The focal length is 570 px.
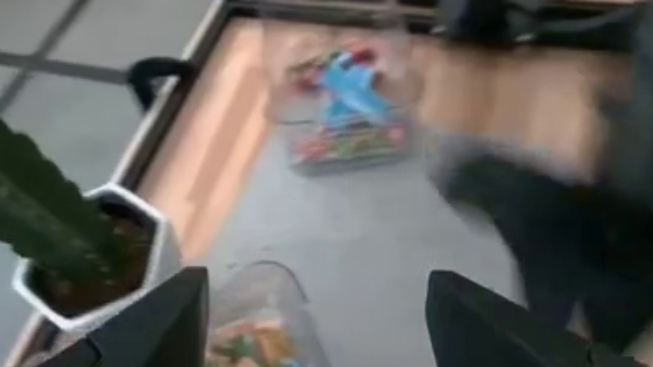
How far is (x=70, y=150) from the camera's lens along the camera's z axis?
1.862 metres

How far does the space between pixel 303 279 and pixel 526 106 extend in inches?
13.84

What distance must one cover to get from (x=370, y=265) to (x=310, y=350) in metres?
0.112

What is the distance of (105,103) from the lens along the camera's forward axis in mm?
1983

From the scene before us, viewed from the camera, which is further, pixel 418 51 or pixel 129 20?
pixel 129 20

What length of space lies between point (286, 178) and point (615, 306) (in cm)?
46.1

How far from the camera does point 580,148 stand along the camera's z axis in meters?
0.675

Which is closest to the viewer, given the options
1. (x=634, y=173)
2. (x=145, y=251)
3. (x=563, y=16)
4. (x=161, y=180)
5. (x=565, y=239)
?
(x=565, y=239)

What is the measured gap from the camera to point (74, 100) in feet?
6.572

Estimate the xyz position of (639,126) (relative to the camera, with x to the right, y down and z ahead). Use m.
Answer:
(0.142, -0.026, 0.270)

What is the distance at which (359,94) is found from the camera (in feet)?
2.327

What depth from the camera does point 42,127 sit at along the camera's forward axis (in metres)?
1.930

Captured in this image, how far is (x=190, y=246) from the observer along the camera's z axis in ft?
2.128

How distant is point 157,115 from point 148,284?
1.142 feet

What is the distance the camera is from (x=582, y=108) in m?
0.709

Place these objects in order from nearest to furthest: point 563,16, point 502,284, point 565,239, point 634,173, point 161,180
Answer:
1. point 565,239
2. point 634,173
3. point 502,284
4. point 161,180
5. point 563,16

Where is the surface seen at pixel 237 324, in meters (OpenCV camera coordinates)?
(-0.094, 0.148, 0.583)

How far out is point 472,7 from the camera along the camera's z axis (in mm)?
749

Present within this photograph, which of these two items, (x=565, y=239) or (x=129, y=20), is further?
(x=129, y=20)

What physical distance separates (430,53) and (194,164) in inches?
13.95

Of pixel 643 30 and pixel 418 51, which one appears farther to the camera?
pixel 418 51

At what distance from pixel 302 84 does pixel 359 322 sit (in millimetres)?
346

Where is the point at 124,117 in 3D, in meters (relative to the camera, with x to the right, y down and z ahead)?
(-0.712, -0.232, 1.935)
